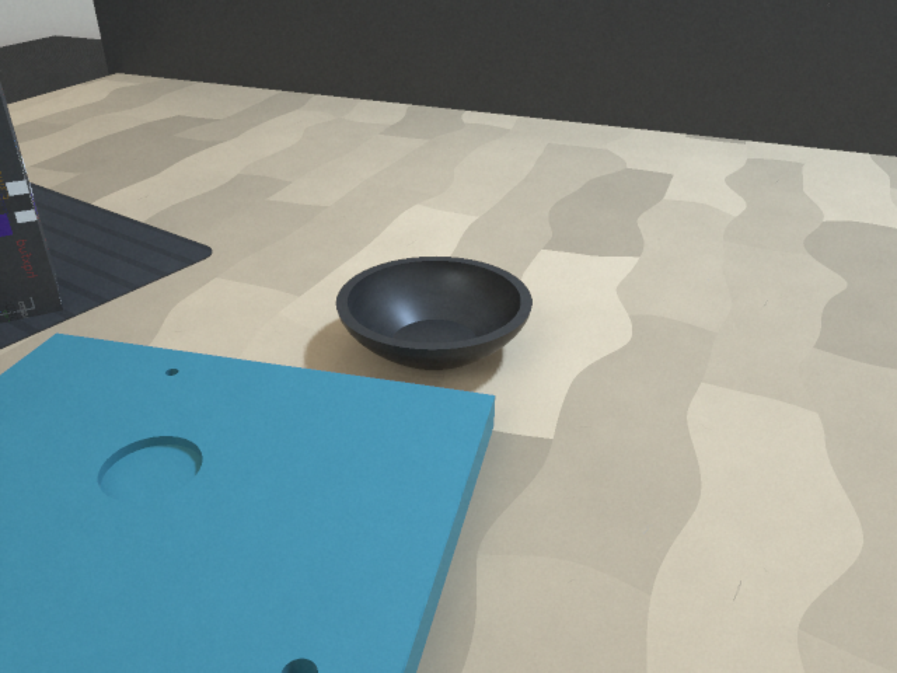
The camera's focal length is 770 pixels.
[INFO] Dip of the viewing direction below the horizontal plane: 31°
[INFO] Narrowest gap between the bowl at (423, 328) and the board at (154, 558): 12 millimeters
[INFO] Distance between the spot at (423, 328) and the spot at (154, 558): 163 millimeters
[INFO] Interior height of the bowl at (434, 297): 21 millimeters
